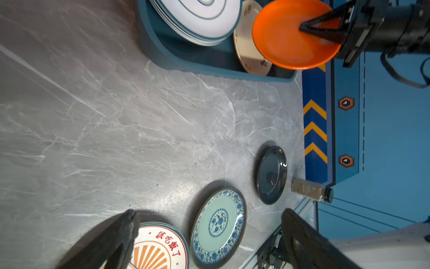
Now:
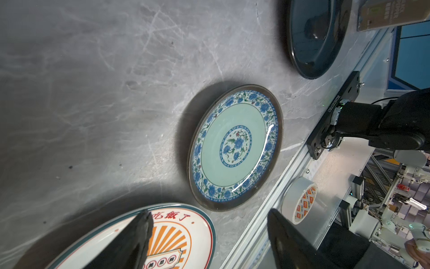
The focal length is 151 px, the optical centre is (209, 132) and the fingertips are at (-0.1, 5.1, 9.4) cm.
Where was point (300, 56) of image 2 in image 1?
[261, 187]
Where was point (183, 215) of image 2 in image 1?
[177, 250]
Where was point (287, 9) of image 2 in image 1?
[259, 163]
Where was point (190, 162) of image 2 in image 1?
[196, 220]
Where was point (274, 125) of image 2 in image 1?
[241, 221]
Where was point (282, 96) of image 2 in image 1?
[248, 206]
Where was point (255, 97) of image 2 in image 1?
[236, 197]
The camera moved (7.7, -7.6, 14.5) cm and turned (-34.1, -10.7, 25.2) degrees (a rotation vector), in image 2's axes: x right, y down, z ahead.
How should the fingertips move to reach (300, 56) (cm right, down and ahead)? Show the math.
In image 1: (261, 187)
Lens distortion: small
Corrected for the turn = (261, 187) rotated by (34.1, 10.7, -25.2) degrees = (296, 60)
Shift in x = 296 - 300 = -4 px, too small to triangulate
Depth ≈ 20.5 cm
Right of the camera ≈ 12.4 cm
Down from the camera ≈ -9.6 cm
From the fingertips = (right, down, depth) - fingertips = (12.4, -9.6, 20.5) - (-0.1, 5.1, 9.4) = (12.5, -14.7, 11.1) cm
Between the fingers? no
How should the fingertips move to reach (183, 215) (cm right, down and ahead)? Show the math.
In image 1: (177, 250)
Lens distortion: small
Corrected for the turn = (177, 250) rotated by (34.1, 10.7, -25.2) degrees = (234, 141)
Shift in y = 141 - 215 = -74 px
Pixels from centre = 141 - 132 = 9 px
Depth = (focal length * move down - pixels from centre * move ahead) / shift = (151 * (-7.6) - 9 * 14.5) / (-74) = (-1147.6 - 130.5) / (-74) = -1278.1 / (-74) = 17.3 cm
Right of the camera ≈ -3.0 cm
Down from the camera ≈ 8.9 cm
From the fingertips = (right, down, depth) - fingertips = (-3.0, 8.9, 17.3) - (-0.1, 5.1, 9.4) = (-2.9, 3.8, 7.9) cm
Between the fingers? no
